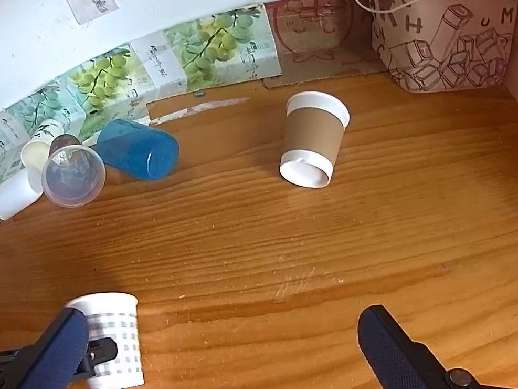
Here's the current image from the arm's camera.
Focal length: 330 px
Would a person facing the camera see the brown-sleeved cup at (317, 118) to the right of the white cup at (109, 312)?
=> no
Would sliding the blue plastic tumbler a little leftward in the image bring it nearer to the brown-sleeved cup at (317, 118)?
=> no
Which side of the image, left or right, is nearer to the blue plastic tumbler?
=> left
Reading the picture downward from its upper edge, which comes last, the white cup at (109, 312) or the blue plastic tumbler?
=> the white cup
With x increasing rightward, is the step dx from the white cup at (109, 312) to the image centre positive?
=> yes
